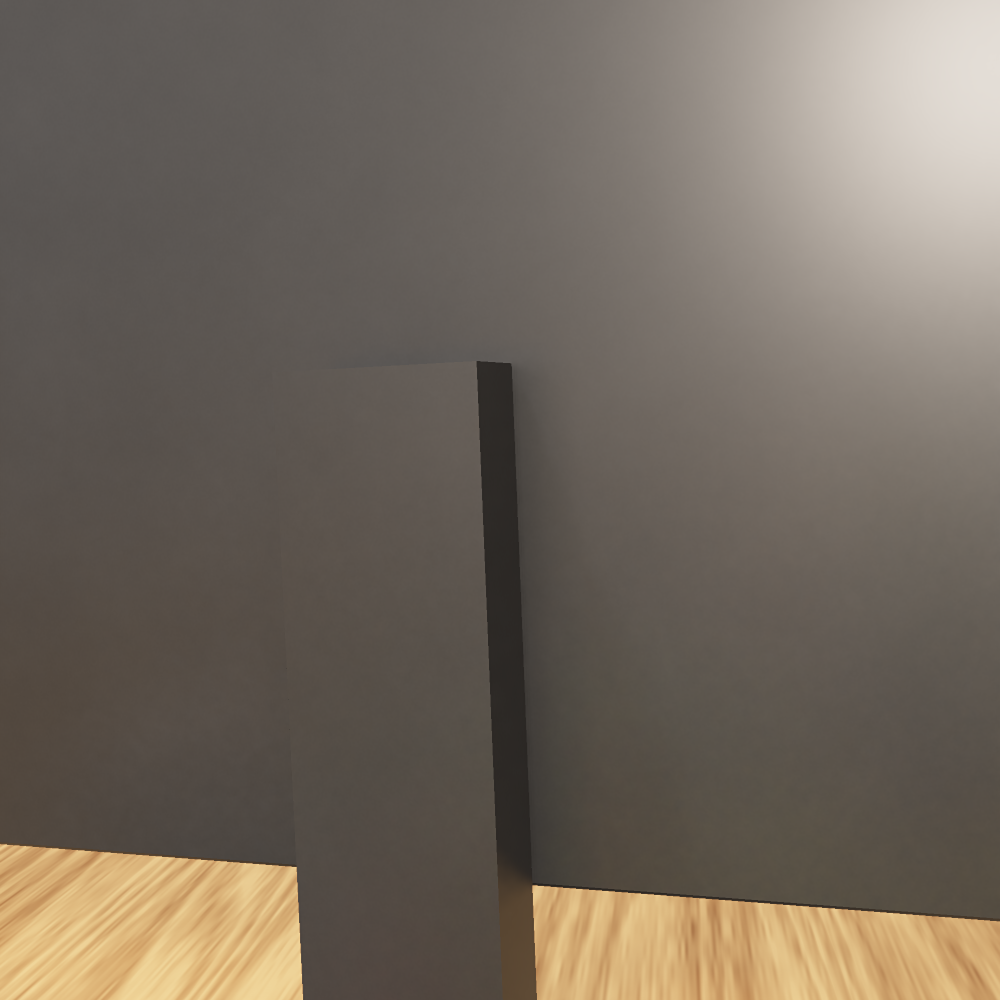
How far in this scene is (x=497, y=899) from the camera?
1.152ft

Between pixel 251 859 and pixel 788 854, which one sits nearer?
pixel 788 854

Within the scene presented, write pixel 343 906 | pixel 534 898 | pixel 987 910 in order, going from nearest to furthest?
1. pixel 987 910
2. pixel 343 906
3. pixel 534 898

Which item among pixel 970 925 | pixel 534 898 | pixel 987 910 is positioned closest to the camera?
pixel 987 910

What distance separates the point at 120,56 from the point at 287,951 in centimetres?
48.5

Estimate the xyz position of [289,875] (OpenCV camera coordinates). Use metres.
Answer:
(-0.125, 0.223, 0.859)

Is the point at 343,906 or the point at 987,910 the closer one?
the point at 987,910

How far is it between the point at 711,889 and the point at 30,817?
0.673 feet

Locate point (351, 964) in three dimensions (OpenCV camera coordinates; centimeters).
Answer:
(-3.8, 11.8, 36.6)

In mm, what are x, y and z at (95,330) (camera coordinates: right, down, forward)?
(-115, -48, 411)

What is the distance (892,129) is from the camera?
333 mm

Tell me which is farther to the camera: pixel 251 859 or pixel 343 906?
pixel 251 859

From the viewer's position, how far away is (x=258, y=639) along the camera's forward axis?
15.73 inches

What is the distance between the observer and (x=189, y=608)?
40.6 centimetres

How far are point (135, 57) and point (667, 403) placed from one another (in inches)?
7.05

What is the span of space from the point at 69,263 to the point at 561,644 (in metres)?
0.179

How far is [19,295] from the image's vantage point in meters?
0.419

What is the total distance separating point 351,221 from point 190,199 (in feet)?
0.163

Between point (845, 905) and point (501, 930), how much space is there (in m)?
0.083

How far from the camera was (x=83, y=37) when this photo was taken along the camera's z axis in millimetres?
406

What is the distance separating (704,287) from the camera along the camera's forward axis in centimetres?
35.0

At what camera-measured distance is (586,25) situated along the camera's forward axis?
0.356 meters

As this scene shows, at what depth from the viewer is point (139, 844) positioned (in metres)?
0.417
